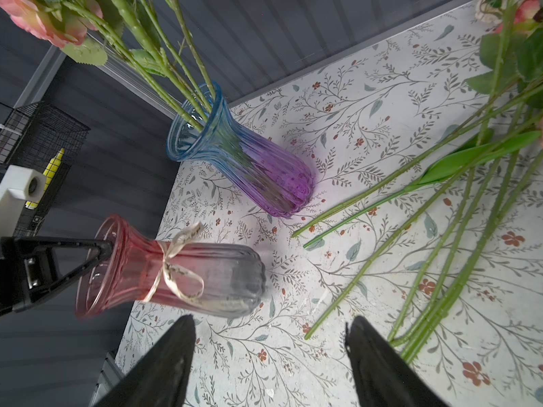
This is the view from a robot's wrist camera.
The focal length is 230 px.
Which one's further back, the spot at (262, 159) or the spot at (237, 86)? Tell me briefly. My answer is the spot at (237, 86).
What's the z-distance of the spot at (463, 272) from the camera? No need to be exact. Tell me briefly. 230 millimetres from the camera.
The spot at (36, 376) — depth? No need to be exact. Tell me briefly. Looks like 555 millimetres.
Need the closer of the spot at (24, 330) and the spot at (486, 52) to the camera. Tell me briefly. The spot at (486, 52) is closer.
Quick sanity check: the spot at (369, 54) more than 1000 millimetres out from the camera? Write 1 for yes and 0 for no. 0
